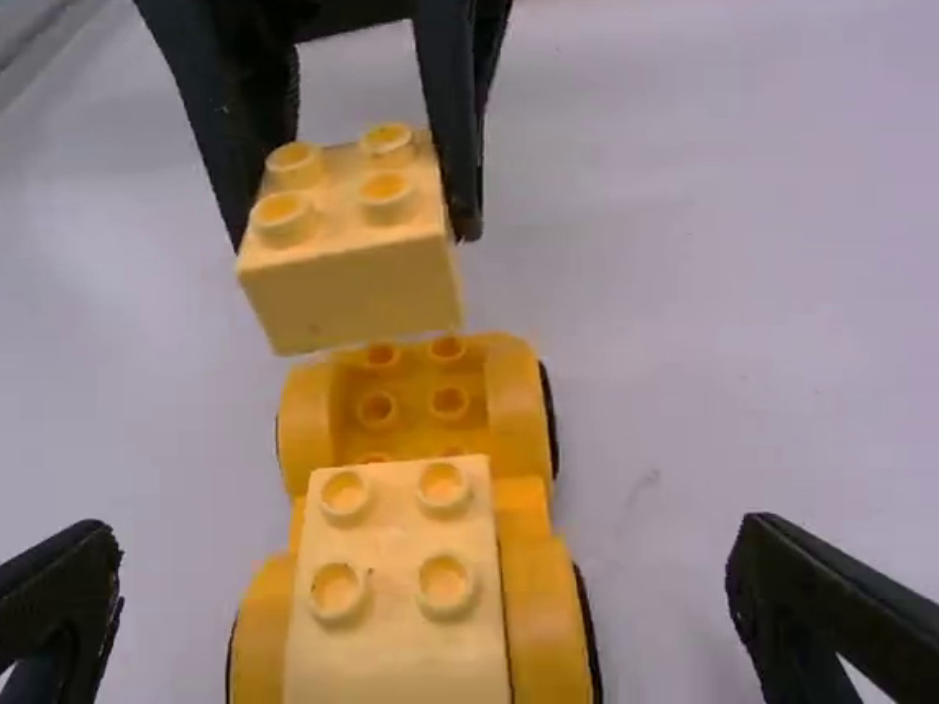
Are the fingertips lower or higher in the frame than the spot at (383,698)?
Higher

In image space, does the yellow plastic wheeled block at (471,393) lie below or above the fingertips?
Above

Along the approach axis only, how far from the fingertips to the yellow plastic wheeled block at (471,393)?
5.1 cm

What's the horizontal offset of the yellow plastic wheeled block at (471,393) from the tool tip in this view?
Right 1.0 cm

